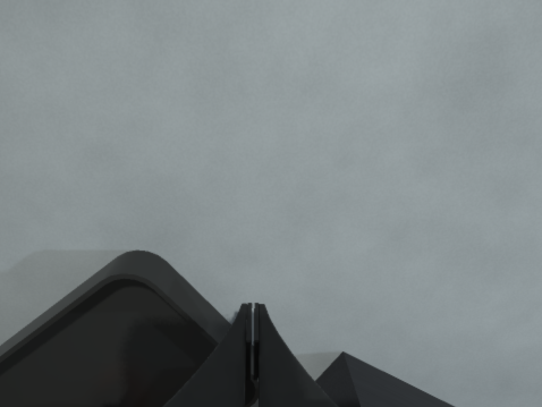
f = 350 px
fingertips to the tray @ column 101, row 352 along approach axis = 1.7 centimetres.
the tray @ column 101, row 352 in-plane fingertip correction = 6.6 centimetres left and 3.0 centimetres down.
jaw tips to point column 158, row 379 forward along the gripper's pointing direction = 1.8 centimetres.
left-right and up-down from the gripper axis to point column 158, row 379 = 4.4 centimetres left and 4.7 centimetres down.
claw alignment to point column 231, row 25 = 0.6 centimetres left and 9.6 centimetres up.
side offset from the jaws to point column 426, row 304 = 7.5 centimetres right.
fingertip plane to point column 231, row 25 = 1.9 centimetres.
